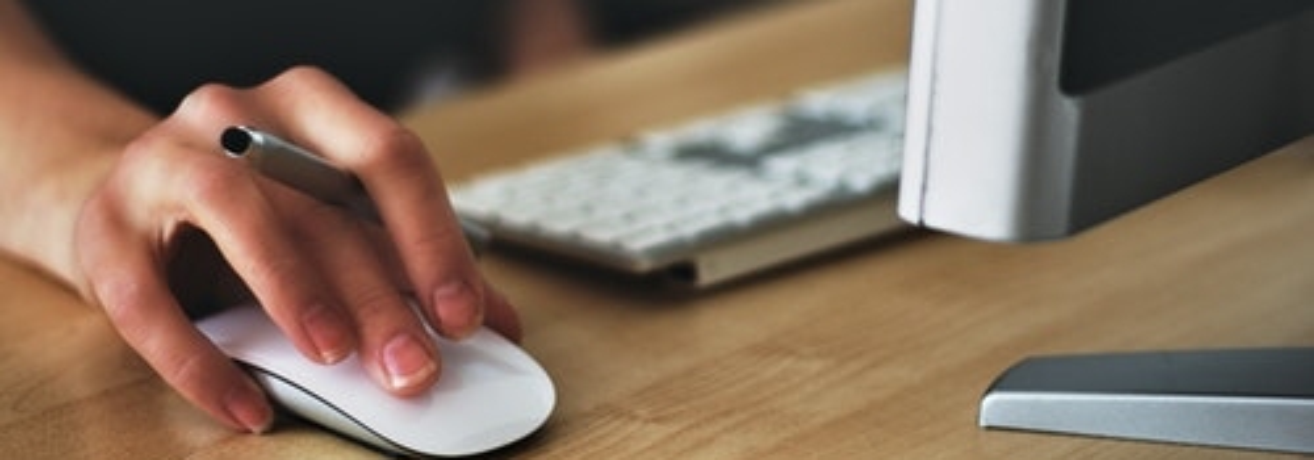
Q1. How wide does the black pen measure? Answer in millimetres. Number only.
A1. 12

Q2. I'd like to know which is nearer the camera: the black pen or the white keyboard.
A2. black pen

